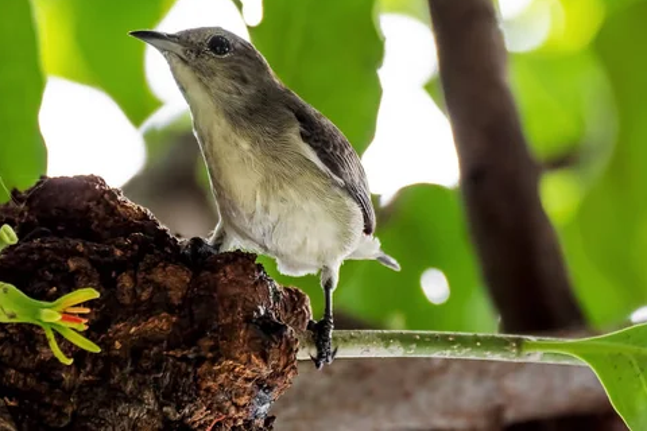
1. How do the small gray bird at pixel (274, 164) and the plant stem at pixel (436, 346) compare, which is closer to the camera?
The plant stem
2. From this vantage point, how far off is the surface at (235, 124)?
328mm
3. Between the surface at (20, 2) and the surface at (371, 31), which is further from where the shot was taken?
The surface at (371, 31)
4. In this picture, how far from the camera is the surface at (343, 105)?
369mm
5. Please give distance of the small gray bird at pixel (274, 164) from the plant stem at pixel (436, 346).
68mm
